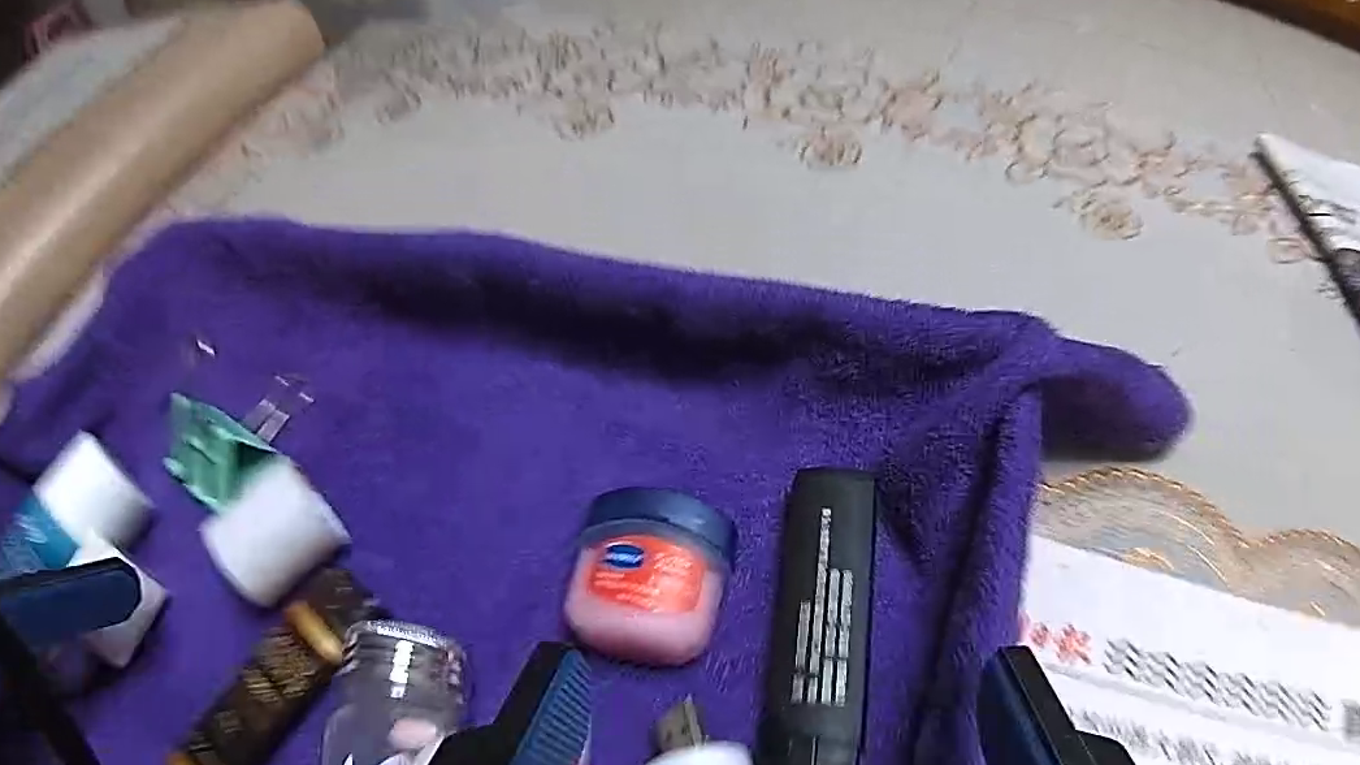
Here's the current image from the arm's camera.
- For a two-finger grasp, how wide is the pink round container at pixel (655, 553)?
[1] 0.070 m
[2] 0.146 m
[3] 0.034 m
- [3] 0.034 m
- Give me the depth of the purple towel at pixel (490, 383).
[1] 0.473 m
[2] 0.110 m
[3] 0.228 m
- [3] 0.228 m
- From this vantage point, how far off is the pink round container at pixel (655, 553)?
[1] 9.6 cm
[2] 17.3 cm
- [2] 17.3 cm
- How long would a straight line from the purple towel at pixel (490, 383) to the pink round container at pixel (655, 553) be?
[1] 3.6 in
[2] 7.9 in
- [1] 3.6 in
